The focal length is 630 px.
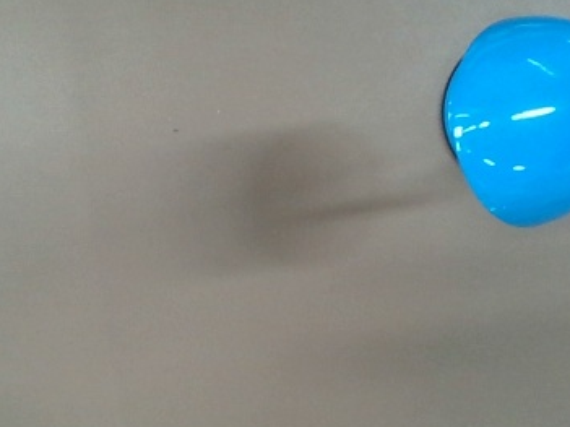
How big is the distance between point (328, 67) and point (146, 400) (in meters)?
0.35

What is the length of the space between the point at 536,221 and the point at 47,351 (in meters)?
0.43

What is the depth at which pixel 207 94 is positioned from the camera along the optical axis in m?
0.57

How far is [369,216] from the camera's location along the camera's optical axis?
1.961ft

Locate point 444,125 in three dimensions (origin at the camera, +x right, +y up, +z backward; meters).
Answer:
(0.143, 0.079, -0.599)

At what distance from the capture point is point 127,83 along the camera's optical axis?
55.5 centimetres

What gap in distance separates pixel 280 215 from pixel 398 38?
0.619 feet

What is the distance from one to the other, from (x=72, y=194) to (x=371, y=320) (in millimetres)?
304

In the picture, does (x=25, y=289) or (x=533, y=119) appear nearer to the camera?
(x=533, y=119)

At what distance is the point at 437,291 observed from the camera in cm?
61.3

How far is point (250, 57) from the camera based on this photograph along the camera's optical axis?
0.57 meters

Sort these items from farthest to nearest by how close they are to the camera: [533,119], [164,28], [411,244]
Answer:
[411,244] → [164,28] → [533,119]

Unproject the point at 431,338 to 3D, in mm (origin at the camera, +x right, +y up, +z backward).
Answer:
(139, -121, -616)

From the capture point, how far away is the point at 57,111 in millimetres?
549

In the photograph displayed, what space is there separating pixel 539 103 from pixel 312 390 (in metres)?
0.36

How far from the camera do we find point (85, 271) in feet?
1.85

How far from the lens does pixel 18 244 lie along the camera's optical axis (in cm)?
55.4

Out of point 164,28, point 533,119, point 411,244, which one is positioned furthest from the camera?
point 411,244

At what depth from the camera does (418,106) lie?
594 millimetres

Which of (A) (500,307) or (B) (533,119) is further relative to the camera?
(A) (500,307)

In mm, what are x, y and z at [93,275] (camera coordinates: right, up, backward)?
(-178, -57, -566)

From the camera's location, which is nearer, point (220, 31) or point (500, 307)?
point (220, 31)

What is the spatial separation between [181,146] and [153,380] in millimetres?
223
